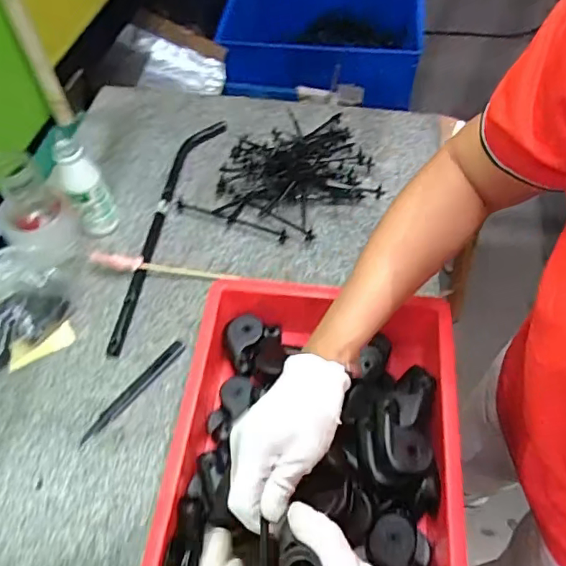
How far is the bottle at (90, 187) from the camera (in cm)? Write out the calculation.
Edges: (56, 140), (110, 234)
Actual size across the view ≈ 14.3 cm
Apparent size = sqrt((110 - 56)^2 + (234 - 140)^2) = 108 px
Focal length ≈ 510 px
Depth = focal length * actual size / apparent size = 510 * 14.3 / 108 = 67.5 cm
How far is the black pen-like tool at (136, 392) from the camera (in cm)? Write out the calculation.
Edges: (79, 445), (183, 342)
Actual size across the view ≈ 17.0 cm
Apparent size = sqrt((183 - 79)^2 + (445 - 342)^2) = 146 px
Depth = focal length * actual size / apparent size = 510 * 17.0 / 146 = 59.4 cm
